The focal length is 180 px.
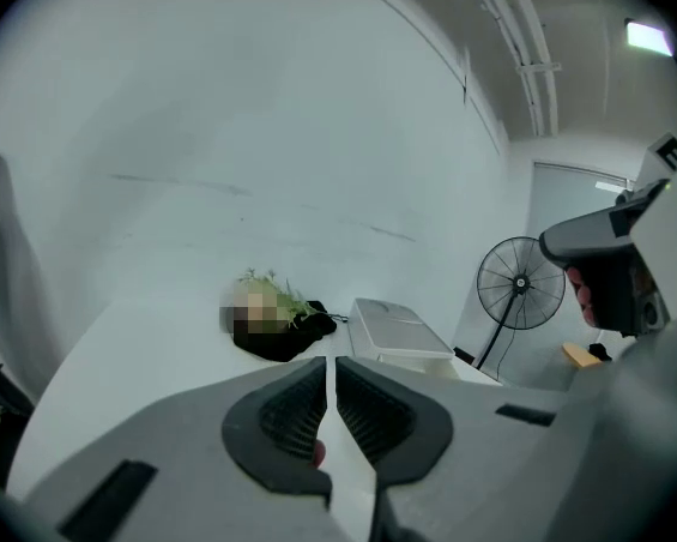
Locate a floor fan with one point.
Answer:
[520, 289]

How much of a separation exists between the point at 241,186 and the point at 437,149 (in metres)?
0.88

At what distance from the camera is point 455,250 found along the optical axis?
1080mm

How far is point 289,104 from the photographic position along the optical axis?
36.0 cm

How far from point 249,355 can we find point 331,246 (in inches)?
14.74

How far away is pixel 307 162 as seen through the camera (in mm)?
438

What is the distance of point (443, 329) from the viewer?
140.9 centimetres

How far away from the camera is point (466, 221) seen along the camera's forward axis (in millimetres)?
1076

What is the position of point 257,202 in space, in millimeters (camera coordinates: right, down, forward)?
(-198, -169, 402)

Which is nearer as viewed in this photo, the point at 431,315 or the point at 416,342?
the point at 416,342

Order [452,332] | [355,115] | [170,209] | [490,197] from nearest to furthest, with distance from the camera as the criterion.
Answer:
1. [170,209]
2. [355,115]
3. [490,197]
4. [452,332]

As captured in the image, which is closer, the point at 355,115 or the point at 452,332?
the point at 355,115

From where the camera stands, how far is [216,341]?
1.093 feet

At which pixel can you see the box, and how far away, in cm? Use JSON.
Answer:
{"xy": [396, 332], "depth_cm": 39.8}

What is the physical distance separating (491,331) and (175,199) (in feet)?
8.94

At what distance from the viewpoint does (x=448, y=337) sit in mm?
1599

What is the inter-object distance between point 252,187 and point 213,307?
1.053ft

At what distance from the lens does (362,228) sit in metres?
0.60

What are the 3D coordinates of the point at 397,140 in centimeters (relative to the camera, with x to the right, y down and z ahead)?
(22.3, -48.6, 57.7)
